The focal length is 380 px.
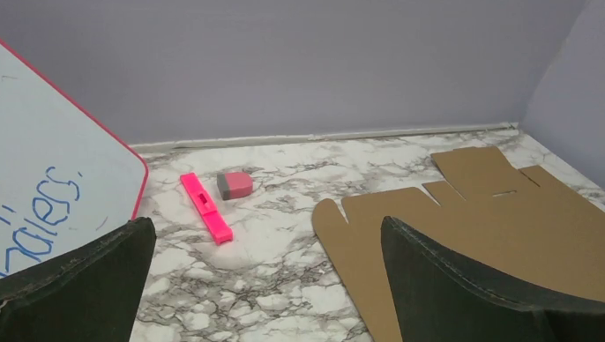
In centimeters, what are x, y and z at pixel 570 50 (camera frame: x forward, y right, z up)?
(86.2, 58.6, 26.4)

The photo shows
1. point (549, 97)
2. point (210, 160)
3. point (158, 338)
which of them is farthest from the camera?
point (549, 97)

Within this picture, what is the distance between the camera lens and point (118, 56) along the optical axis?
0.590m

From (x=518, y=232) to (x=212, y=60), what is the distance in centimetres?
58.6

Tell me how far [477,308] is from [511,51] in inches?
36.08

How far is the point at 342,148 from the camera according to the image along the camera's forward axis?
30.23 inches

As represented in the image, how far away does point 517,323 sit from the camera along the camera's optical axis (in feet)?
0.215

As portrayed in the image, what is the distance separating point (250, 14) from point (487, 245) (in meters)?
0.525

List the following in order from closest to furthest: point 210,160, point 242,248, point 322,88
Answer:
point 242,248 < point 210,160 < point 322,88

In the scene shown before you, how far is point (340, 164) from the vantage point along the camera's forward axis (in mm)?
725

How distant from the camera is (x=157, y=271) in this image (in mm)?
476

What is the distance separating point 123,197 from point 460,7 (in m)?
0.679

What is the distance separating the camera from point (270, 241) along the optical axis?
1.796ft

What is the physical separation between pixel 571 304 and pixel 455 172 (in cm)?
73.4

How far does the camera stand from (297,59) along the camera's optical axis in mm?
692

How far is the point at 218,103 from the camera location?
69.8 centimetres

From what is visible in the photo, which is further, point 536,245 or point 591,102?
point 591,102

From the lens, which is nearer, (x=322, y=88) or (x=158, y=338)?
(x=158, y=338)

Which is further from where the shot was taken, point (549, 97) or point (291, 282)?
point (549, 97)

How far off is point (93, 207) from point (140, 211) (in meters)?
0.101

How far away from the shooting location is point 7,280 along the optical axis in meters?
0.084

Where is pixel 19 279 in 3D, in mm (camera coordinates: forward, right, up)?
(84, -65, -25)

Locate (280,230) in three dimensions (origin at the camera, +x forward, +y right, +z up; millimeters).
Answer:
(567, -34, -89)
